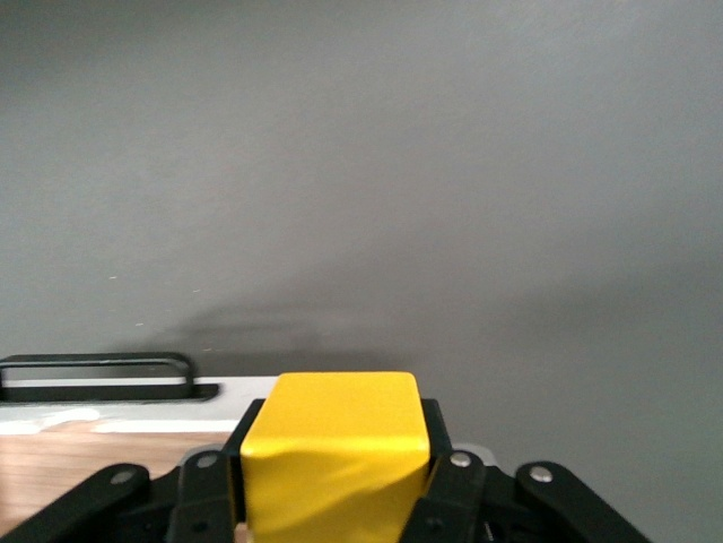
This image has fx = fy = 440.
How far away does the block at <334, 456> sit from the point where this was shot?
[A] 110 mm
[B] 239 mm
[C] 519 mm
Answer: [A] 110 mm
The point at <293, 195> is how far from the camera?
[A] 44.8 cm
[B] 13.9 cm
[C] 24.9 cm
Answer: [A] 44.8 cm
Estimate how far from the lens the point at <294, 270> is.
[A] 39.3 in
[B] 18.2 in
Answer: [B] 18.2 in
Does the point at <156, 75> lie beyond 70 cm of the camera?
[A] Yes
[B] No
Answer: [B] No
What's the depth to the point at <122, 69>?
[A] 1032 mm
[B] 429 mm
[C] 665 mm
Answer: [B] 429 mm
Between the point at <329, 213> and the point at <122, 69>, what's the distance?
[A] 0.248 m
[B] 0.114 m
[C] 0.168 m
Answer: [A] 0.248 m
